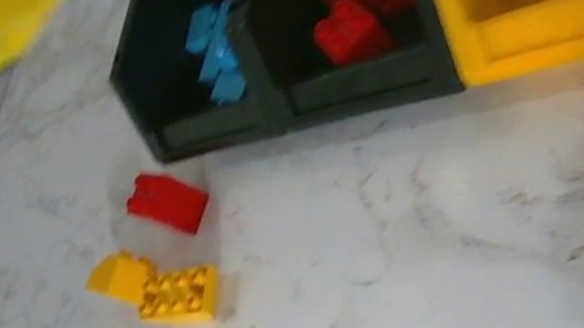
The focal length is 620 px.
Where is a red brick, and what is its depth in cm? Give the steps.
Position in the image: (167, 200)
Opposite edges: (134, 189), (202, 213)
Span in the image = sqrt((202 - 134)**2 + (213 - 189)**2) = 72 px
Physical span ~ 4.8 cm
Distance from the camera = focal length * physical span / span in the image = 620 * 4.8 / 72 = 41.3 cm
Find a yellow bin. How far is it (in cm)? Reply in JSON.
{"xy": [578, 32], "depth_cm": 26.8}
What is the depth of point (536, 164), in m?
0.301
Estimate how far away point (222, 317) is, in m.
0.394
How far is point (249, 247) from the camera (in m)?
0.400
